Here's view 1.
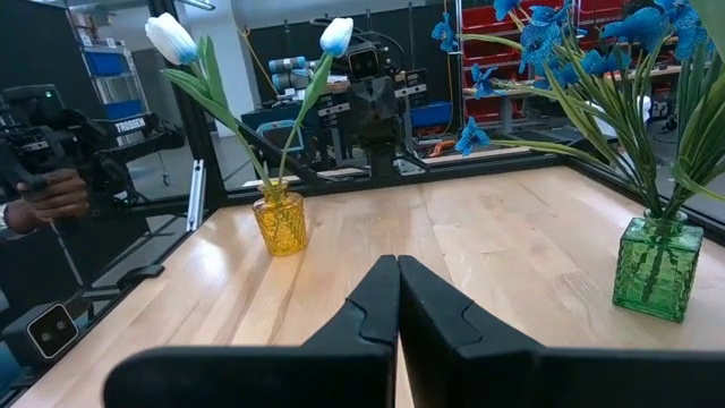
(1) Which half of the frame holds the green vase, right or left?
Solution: Right
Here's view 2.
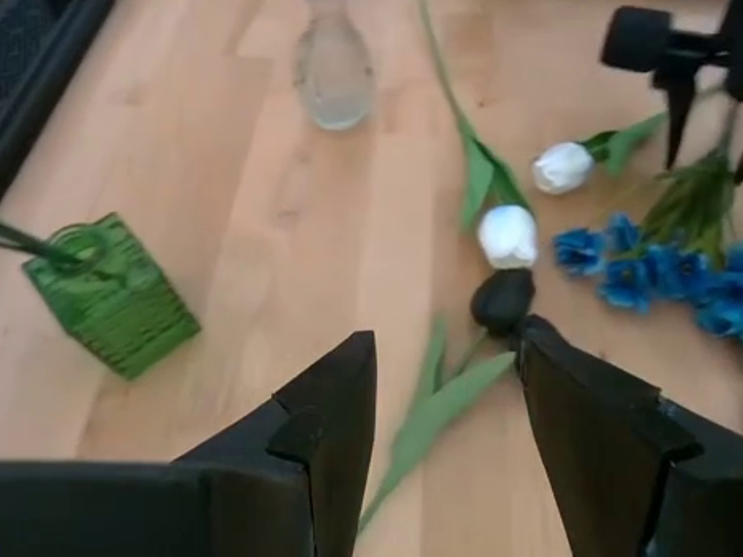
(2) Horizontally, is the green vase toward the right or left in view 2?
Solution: Left
